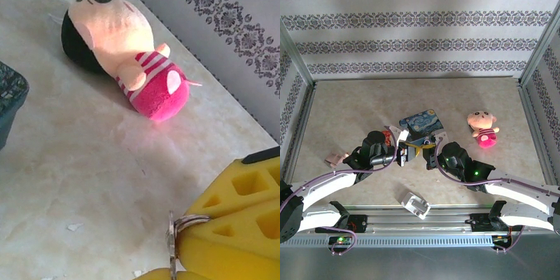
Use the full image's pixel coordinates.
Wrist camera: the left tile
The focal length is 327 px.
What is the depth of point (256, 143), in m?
0.573
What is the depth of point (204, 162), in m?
0.455
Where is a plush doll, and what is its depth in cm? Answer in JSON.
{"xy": [124, 51], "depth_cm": 37.8}
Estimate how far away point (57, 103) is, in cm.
36.1
